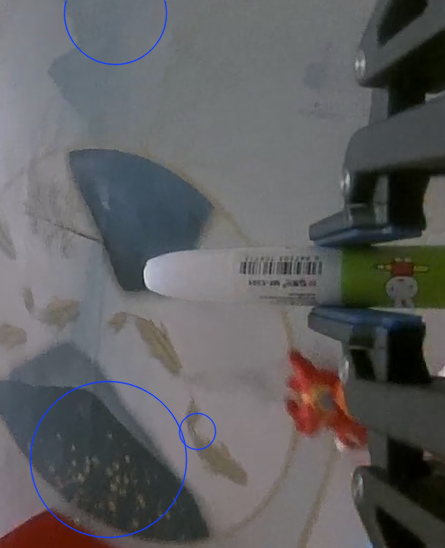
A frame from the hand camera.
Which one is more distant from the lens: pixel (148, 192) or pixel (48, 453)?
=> That's pixel (48, 453).
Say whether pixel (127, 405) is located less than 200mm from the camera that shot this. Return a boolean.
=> false
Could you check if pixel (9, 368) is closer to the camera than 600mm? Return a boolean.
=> true
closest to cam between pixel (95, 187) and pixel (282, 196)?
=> Pixel (282, 196) sits closer.
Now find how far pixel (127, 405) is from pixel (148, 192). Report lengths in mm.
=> Roughly 124mm.
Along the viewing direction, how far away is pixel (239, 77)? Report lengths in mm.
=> Maybe 232mm.
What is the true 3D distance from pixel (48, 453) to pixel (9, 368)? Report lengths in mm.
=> That's roughly 65mm.
